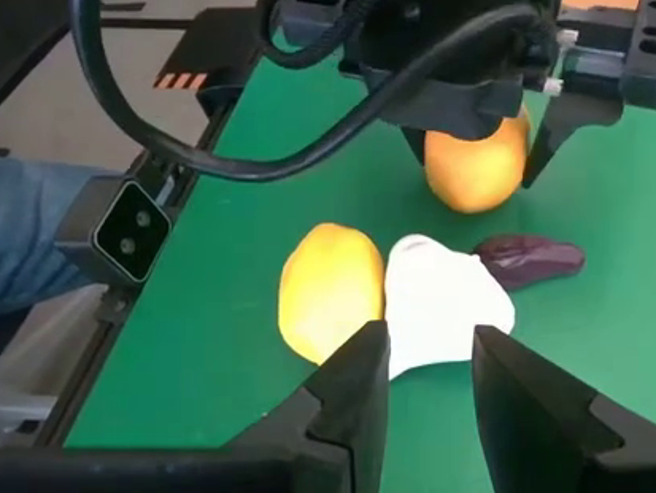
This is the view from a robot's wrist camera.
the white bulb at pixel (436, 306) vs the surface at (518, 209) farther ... The surface at (518, 209)
